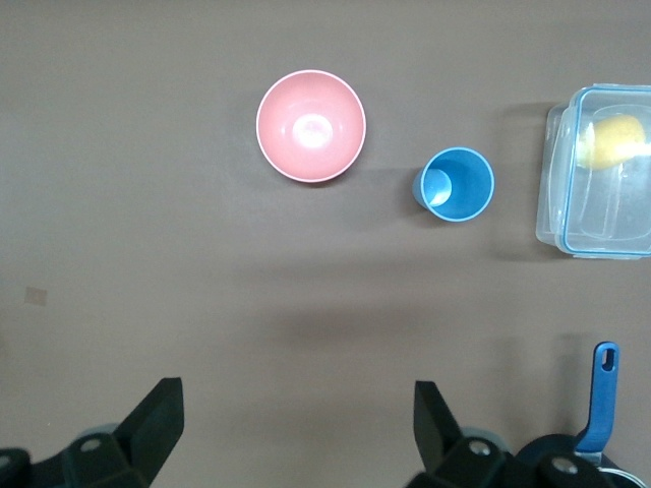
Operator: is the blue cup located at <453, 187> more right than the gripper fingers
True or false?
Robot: true
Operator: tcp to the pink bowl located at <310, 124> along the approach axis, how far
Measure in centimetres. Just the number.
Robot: 38.2
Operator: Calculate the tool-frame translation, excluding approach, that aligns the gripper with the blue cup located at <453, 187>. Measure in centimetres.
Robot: 18.6 right / 9.5 up
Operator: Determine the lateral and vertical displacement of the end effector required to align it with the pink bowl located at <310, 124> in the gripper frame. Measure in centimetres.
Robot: 0.9 left / 17.8 up
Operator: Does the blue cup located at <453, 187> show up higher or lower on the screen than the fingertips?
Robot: higher
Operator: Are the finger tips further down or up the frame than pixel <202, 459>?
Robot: up
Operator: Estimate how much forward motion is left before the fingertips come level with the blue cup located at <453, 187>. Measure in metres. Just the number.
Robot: 0.386
